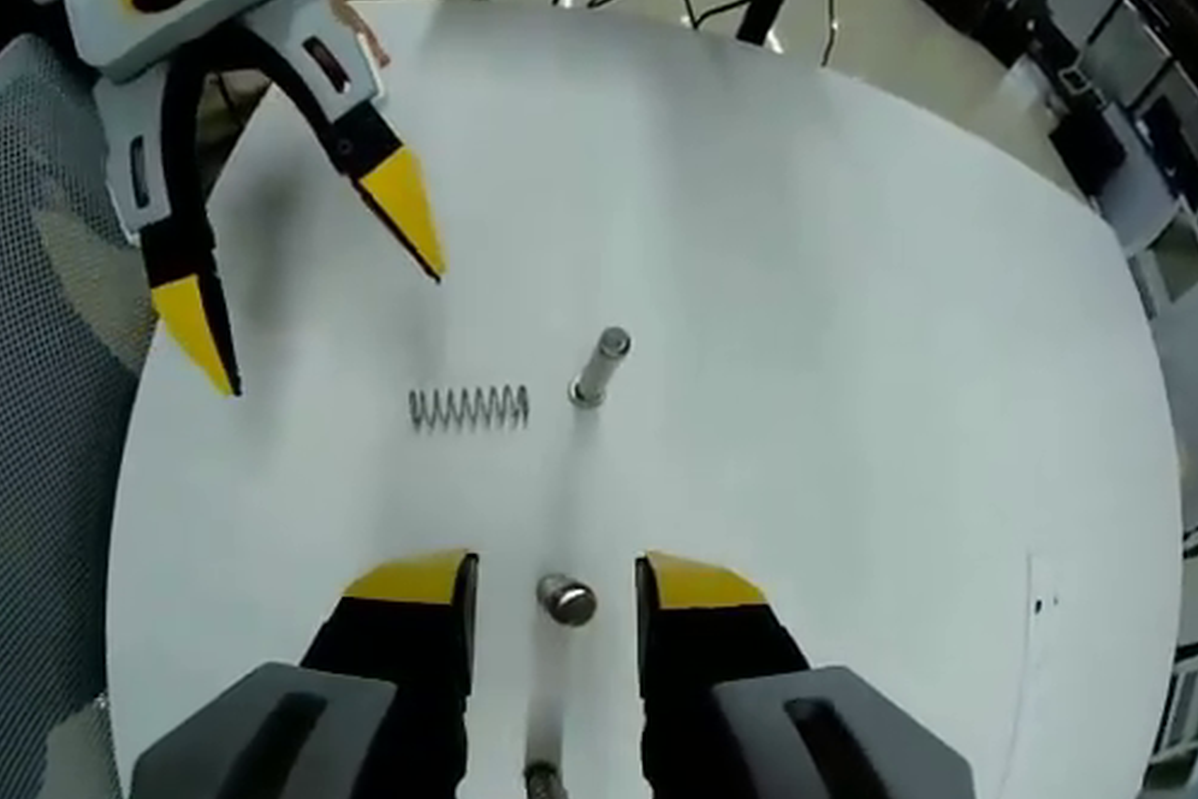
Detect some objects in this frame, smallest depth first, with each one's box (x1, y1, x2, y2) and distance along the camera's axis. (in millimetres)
- metal bolt: [536, 573, 597, 628]; 144 mm
- metal pin: [570, 327, 633, 409]; 218 mm
- metal spring: [409, 385, 529, 431]; 227 mm

